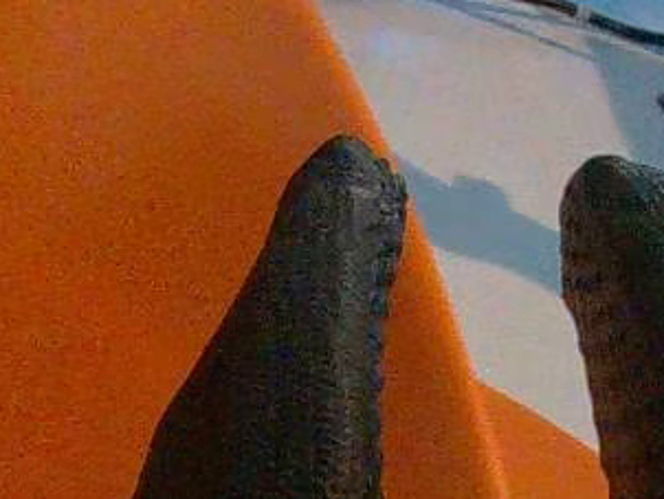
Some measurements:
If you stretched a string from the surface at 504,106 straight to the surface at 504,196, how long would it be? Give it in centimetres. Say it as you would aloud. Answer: six centimetres
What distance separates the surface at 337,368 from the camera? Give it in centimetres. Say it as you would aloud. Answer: seven centimetres
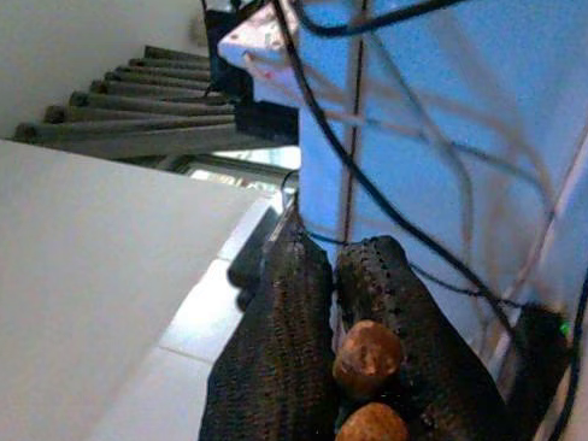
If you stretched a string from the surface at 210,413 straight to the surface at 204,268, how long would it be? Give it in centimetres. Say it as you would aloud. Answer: one hundred five centimetres
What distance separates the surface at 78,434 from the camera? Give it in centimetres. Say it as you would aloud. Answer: eighty-six centimetres
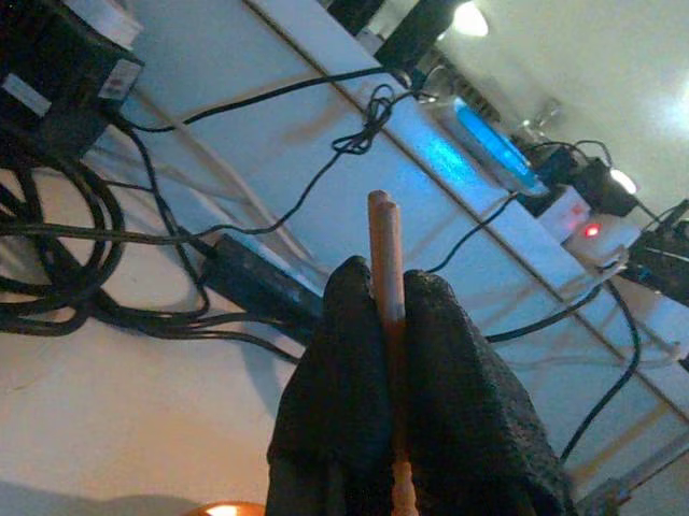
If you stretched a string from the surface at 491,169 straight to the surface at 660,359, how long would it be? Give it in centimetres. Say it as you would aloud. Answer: thirty-two centimetres
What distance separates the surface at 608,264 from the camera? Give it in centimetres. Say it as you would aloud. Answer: forty-seven centimetres
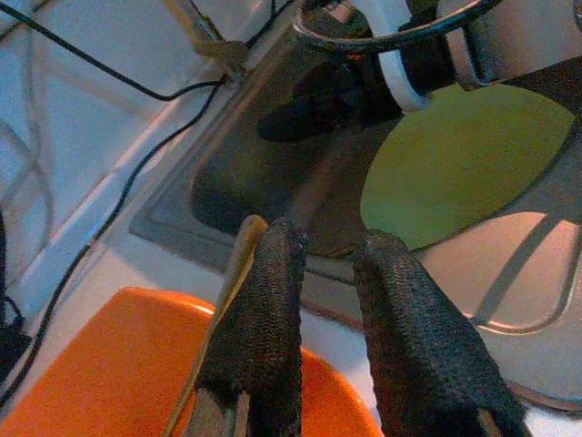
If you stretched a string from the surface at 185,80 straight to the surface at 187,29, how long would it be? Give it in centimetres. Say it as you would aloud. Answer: seven centimetres
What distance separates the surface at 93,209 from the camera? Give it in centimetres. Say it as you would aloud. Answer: forty-five centimetres
